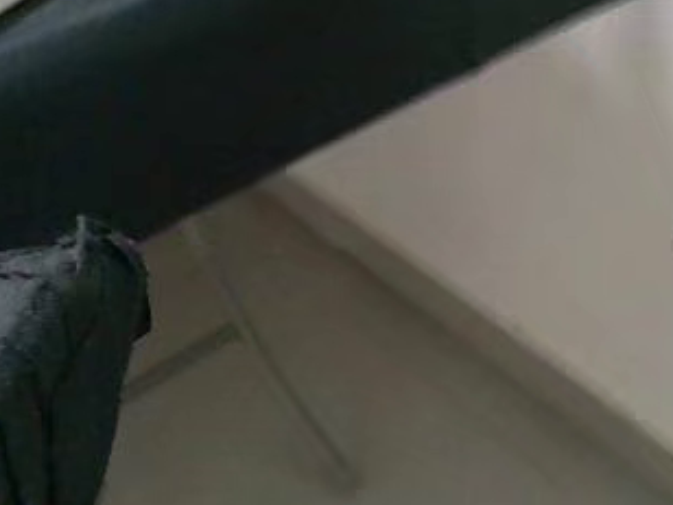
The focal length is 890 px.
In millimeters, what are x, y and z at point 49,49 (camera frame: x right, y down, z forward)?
(-95, -67, 290)

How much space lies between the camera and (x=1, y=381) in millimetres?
71

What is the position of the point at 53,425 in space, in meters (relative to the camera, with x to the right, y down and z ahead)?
(-0.025, 0.015, 0.079)

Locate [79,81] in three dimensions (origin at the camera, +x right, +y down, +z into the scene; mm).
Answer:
(-87, -57, 297)

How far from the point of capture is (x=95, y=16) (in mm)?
295

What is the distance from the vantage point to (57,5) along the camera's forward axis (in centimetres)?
30.3

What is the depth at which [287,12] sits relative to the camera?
0.325 m

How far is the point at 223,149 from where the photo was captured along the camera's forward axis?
33.5cm

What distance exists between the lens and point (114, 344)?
0.094 metres

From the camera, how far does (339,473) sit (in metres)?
0.985

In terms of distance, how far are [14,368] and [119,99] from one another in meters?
0.247

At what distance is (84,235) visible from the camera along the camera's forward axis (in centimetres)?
10.1

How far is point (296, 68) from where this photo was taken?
13.22 inches
